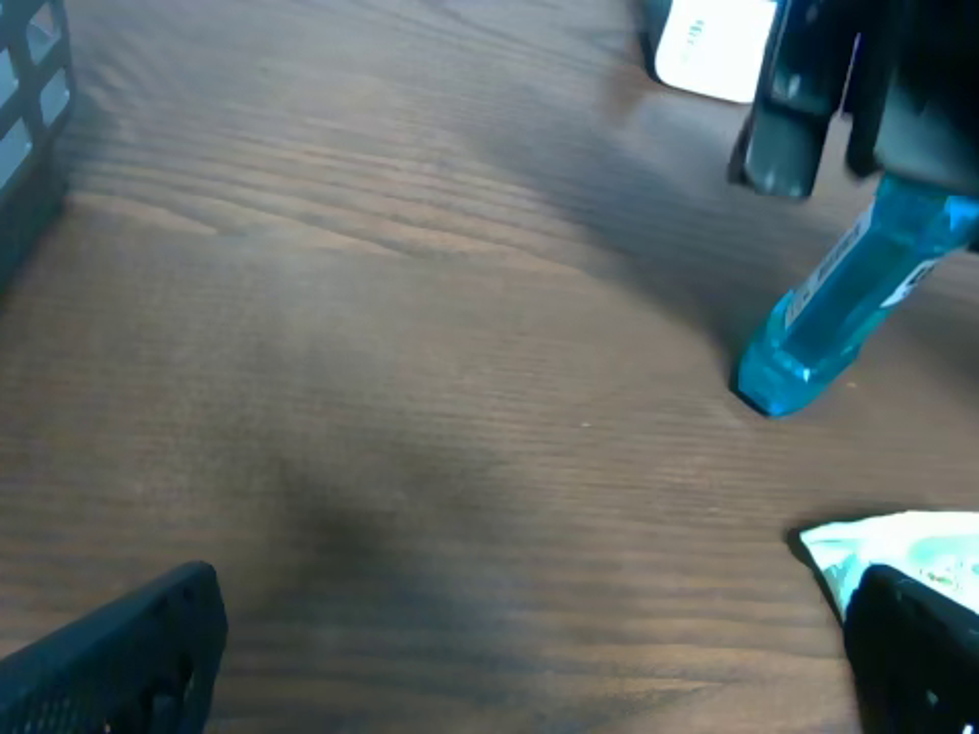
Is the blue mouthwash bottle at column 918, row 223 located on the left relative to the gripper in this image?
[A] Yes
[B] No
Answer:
[B]
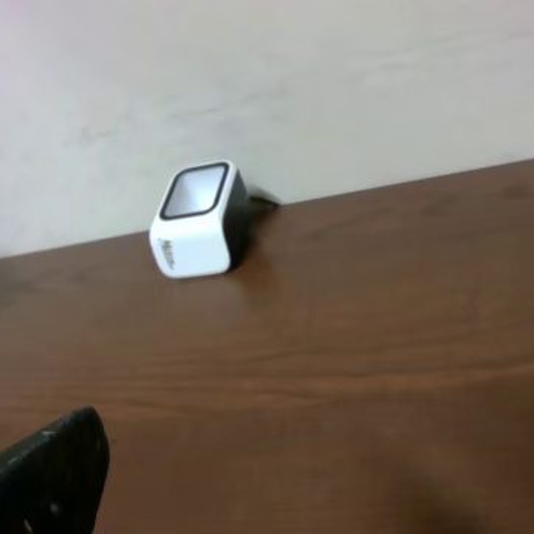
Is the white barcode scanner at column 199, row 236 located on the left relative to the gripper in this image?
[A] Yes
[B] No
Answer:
[A]
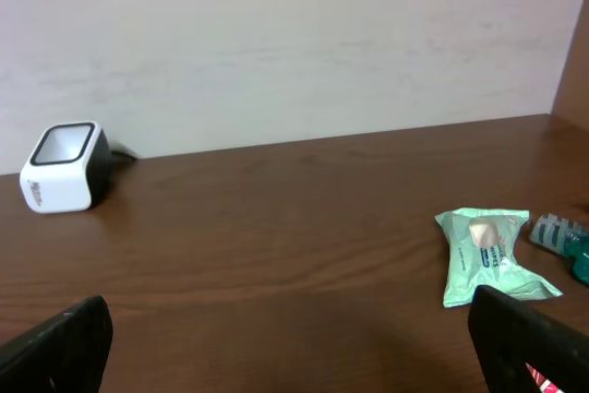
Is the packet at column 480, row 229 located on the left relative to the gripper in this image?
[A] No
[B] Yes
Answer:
[A]
